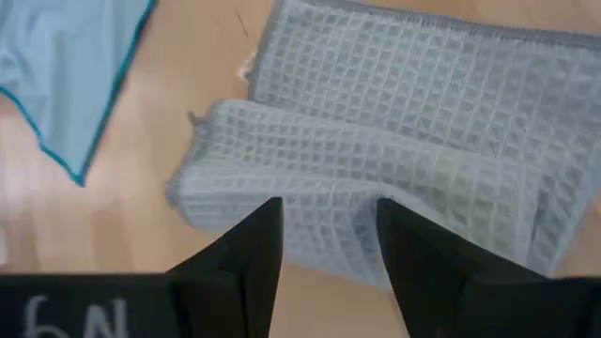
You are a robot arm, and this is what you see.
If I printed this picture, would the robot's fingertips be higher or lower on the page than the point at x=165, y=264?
higher
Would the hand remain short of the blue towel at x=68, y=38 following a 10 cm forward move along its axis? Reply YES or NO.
YES
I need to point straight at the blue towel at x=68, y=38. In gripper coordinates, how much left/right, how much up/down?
left 253 mm; up 75 mm
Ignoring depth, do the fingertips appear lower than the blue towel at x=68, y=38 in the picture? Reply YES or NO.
YES
